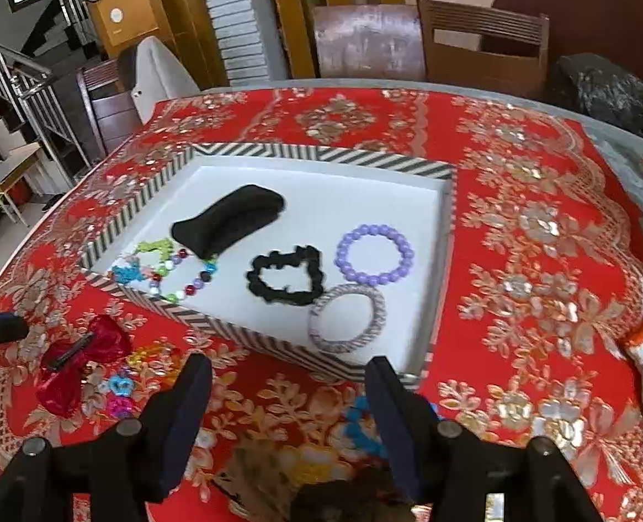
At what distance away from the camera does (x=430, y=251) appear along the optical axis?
287 mm

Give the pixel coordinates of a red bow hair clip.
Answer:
(80, 367)

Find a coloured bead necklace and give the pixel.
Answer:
(176,273)

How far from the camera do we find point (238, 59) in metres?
1.115

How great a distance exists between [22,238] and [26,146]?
2.544ft

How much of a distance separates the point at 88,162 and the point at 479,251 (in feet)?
8.556

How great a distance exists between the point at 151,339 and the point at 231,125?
0.406 meters

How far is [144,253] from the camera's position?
0.325m

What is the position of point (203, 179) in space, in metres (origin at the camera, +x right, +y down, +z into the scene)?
(-0.151, -0.107, 0.412)

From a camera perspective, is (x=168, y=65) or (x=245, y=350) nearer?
(x=245, y=350)

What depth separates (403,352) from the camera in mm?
227

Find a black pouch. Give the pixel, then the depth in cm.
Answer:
[226,218], 29.9 cm

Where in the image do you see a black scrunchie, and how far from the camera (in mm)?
(287, 276), 286 mm

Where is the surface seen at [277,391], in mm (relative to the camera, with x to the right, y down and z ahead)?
(-29, 90, 219)

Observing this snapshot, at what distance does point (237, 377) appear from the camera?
0.753 feet

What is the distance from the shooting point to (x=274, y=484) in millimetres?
148

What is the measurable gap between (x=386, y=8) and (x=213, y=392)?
41.81 inches

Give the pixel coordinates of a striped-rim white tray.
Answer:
(279,334)

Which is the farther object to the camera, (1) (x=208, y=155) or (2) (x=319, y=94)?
(2) (x=319, y=94)

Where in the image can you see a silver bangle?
[347,320]

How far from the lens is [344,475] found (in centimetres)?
17.6

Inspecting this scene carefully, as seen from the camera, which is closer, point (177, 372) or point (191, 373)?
point (191, 373)

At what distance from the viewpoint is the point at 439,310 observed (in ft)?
0.679
